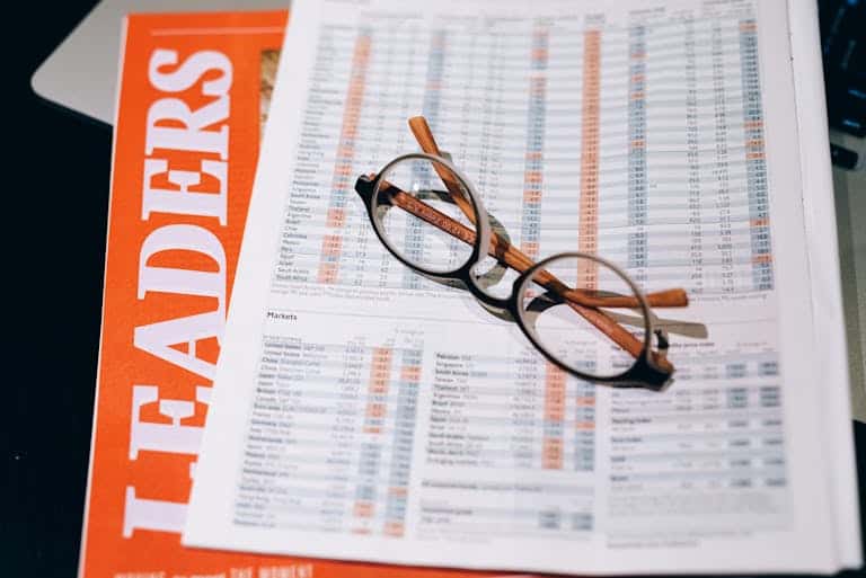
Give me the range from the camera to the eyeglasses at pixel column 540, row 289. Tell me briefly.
About 52.5 cm.
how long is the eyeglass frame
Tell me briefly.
It's 13.6 cm long.
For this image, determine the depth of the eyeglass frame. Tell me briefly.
51.6 cm.
